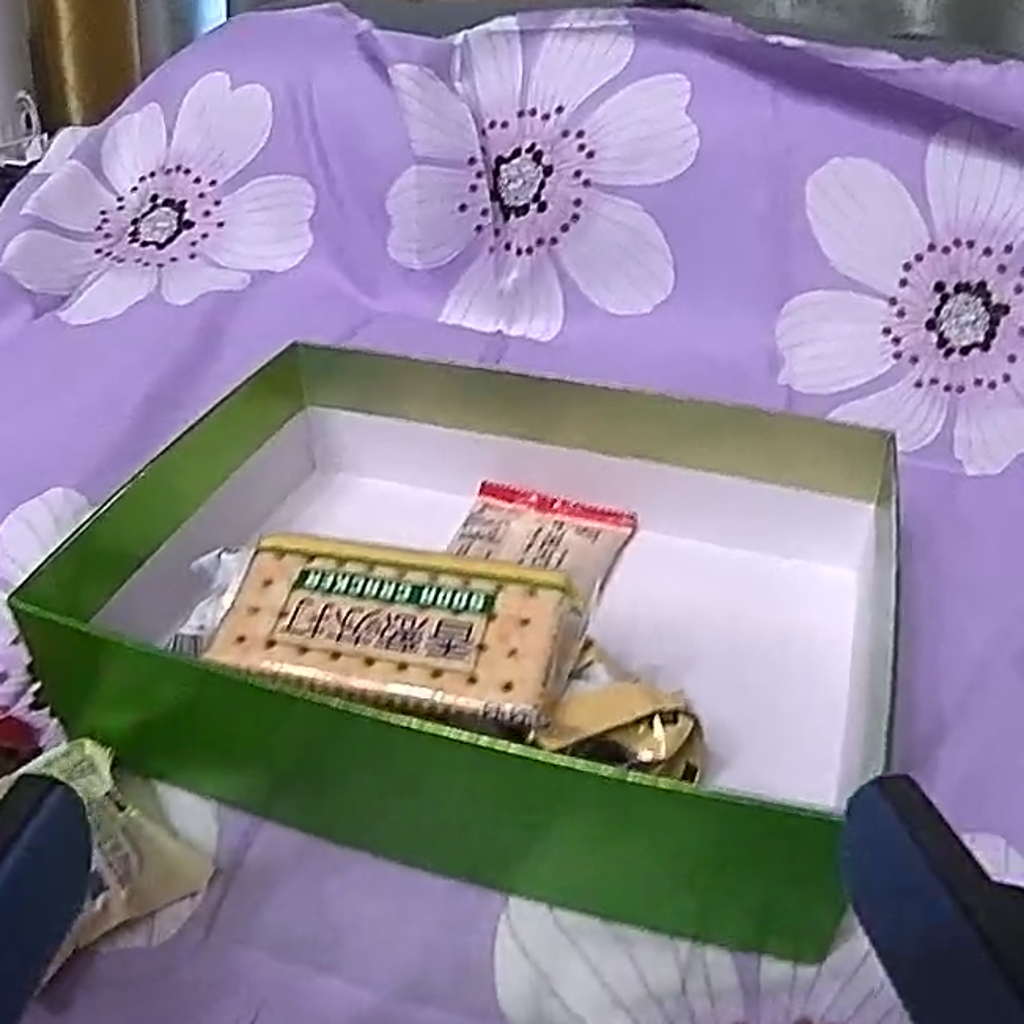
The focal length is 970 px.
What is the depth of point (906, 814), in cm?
9.7
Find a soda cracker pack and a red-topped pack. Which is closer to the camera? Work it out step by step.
Soda cracker pack: pixel (395, 631), depth ~ 27.5 cm
Red-topped pack: pixel (552, 529), depth ~ 40.4 cm
Depths: 27.5 < 40.4
Answer: soda cracker pack
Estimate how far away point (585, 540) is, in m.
0.402
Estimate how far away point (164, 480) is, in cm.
36.1
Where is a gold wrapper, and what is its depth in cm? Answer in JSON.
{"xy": [631, 733], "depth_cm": 27.3}
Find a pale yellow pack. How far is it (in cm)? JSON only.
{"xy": [136, 843], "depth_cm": 26.6}
